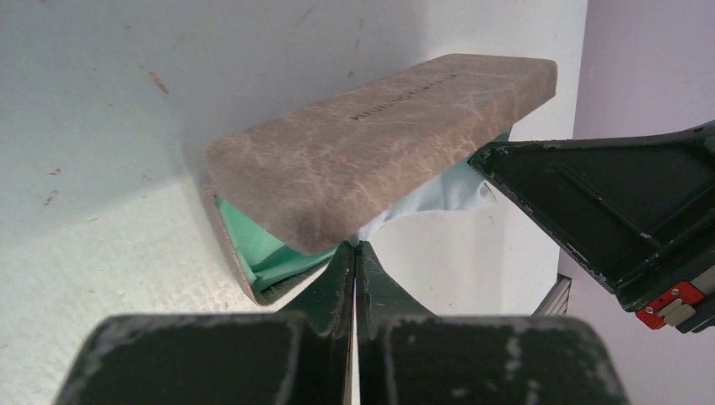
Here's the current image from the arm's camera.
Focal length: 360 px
How far are the spot at (x=276, y=144) and the light blue cloth at (x=443, y=192) from each other? Report lengths in cm. Answer in JSON.
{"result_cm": 9.0}

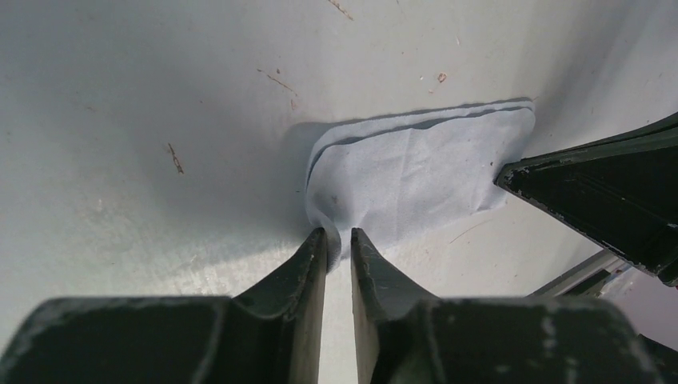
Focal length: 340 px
How far are the cloth at (x=416, y=172) and the spot at (x=498, y=89) from each other? Report lengths in cm. Answer in JSON.
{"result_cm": 5.6}

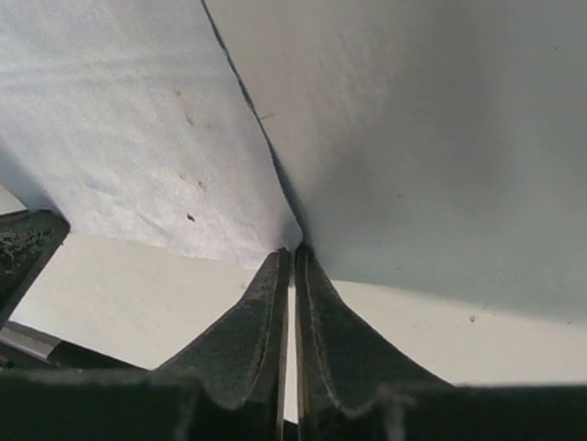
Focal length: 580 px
How far are the cloth at (x=31, y=50) and the spot at (x=373, y=155) from each other? Report lengths in cm. Answer in JSON.
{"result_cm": 9.8}

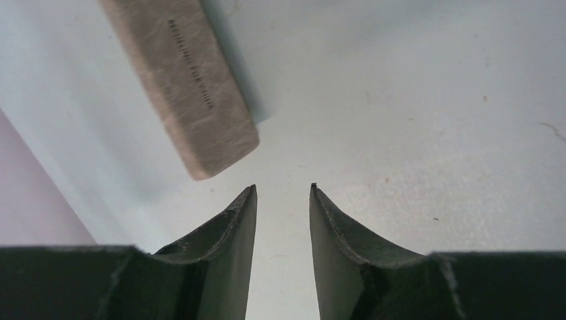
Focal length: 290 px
How far are the case at (x=180, y=80) and the spot at (x=468, y=231) from each other? Report lengths in cm. Answer in JSON.
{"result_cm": 23.3}

